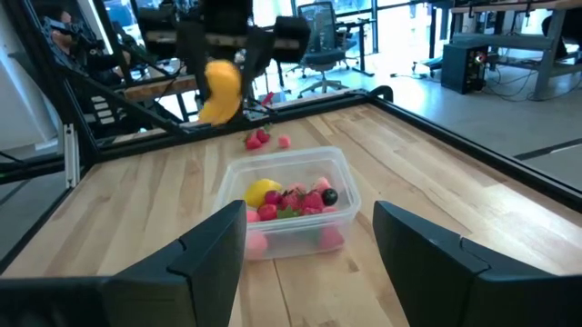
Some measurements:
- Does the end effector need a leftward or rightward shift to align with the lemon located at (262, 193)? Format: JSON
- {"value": "left"}
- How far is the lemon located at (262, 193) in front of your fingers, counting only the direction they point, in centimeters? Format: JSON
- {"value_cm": 28}
